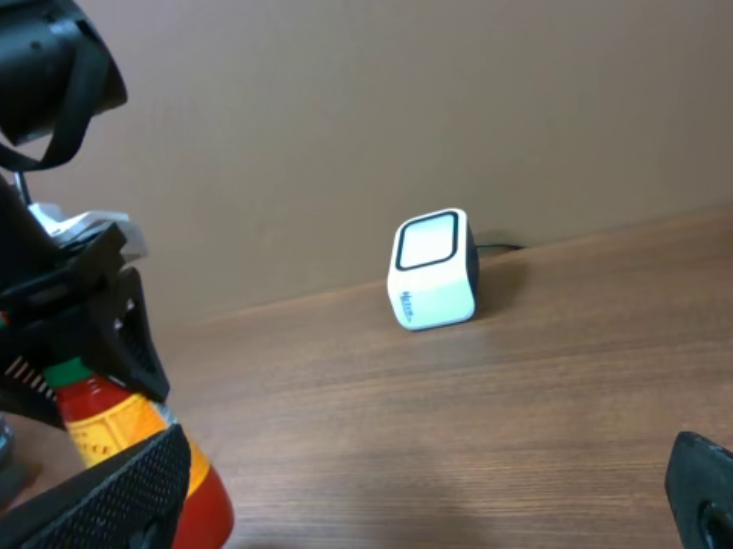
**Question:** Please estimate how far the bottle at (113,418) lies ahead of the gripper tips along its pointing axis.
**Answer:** 0.132 meters

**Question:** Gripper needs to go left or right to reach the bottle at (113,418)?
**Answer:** left

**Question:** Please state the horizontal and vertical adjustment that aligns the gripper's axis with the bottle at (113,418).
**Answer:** left 0.168 meters, down 0.108 meters

